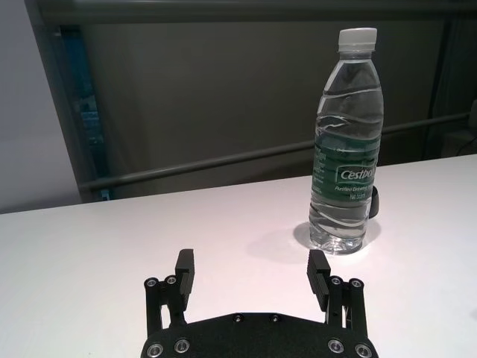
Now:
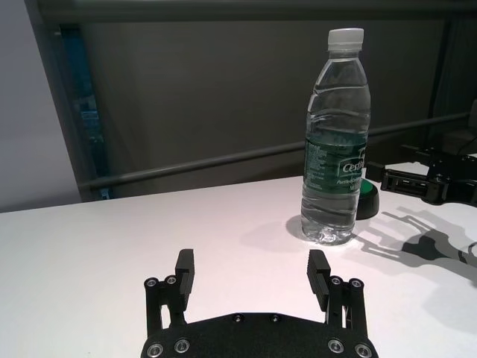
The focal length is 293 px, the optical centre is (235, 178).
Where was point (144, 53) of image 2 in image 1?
[144, 53]
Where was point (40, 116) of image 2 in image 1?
[40, 118]
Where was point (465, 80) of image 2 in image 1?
[466, 80]
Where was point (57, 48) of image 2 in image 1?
[56, 47]
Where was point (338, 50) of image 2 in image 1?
[350, 51]
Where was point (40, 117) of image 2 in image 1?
[40, 119]
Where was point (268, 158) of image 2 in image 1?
[269, 159]
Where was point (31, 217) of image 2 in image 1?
[31, 221]
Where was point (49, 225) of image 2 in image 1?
[50, 230]
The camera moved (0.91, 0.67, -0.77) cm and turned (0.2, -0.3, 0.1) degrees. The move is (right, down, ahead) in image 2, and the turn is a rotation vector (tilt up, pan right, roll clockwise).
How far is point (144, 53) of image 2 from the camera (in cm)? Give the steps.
In image 1: (144, 53)
Lens distortion: small
With the camera's turn undone = (144, 53) rotated by (-0.2, 0.3, -0.1) degrees = (146, 55)
Shift in x = 146 - 144 = 2 px, too small to triangulate
Estimated depth ~ 77.3 cm
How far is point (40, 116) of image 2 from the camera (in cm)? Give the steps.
In image 1: (40, 118)
Lens distortion: small
With the camera's turn undone = (40, 118) rotated by (-0.2, 0.3, -0.1) degrees = (42, 120)
Shift in y = 120 - 116 = 4 px, too small to triangulate
Estimated depth ~ 43.2 cm
